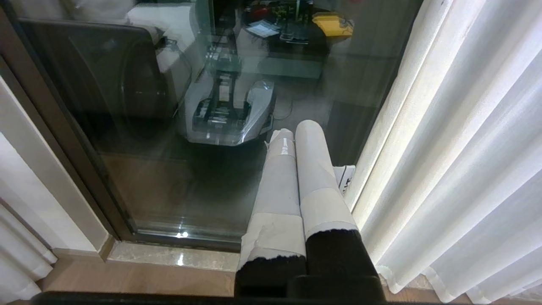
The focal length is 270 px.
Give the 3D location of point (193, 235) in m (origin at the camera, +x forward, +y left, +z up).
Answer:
(1.148, 0.336, -0.349)

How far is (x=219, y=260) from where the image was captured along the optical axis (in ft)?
3.67

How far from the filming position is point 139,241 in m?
1.14

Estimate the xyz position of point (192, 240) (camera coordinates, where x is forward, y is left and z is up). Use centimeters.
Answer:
(114.6, 33.7, -36.8)

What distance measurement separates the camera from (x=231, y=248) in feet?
3.74

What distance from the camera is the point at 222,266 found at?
109.9 centimetres

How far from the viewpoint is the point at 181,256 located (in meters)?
1.13

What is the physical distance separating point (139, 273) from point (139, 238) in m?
0.14

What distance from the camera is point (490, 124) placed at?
0.53m

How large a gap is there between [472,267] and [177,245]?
3.636 ft

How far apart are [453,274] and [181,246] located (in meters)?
1.07

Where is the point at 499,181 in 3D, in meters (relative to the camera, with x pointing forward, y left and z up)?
(0.620, -0.526, -0.064)

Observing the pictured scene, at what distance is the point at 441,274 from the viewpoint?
1.04 metres

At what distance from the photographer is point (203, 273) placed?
42.99 inches

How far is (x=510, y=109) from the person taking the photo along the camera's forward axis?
490 mm
